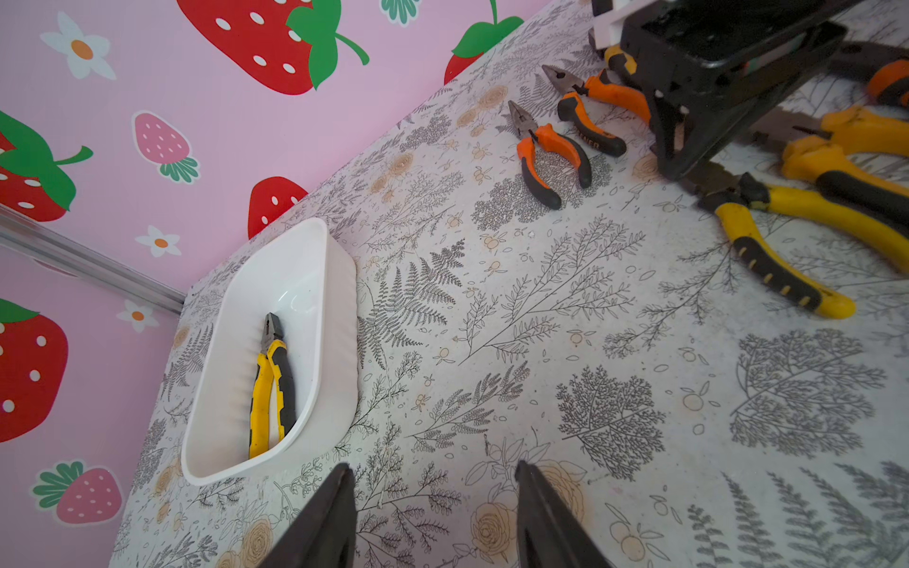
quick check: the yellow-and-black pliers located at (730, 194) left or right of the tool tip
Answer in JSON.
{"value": "right"}
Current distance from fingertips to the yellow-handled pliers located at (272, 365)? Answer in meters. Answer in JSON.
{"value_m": 0.310}
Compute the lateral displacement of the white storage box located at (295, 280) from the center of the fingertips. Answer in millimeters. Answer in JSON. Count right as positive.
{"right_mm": -192}
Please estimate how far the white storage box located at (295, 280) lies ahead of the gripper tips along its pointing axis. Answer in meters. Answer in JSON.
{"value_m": 0.312}
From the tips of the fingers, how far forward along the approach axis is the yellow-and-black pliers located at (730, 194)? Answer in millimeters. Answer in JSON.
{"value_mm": 142}
